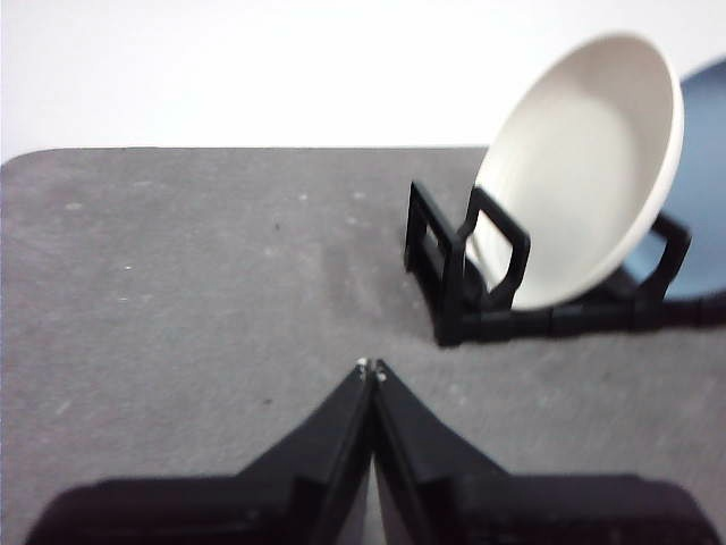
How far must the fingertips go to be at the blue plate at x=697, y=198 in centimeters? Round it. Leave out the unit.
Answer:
39
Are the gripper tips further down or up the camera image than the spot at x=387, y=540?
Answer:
up
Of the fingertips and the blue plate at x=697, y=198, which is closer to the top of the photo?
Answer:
the blue plate at x=697, y=198
